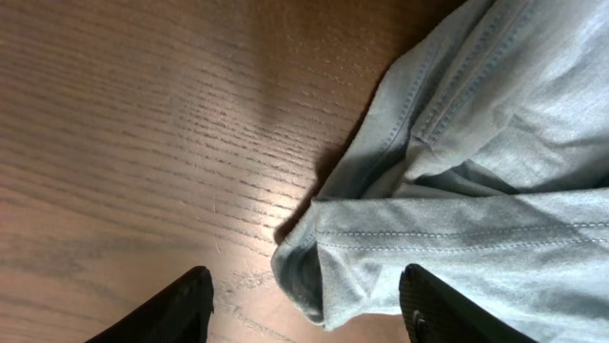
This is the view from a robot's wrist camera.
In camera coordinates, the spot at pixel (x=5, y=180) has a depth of 5.8 in.
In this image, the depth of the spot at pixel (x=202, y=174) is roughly 5.9 in.
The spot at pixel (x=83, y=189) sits 5.9 in from the camera.
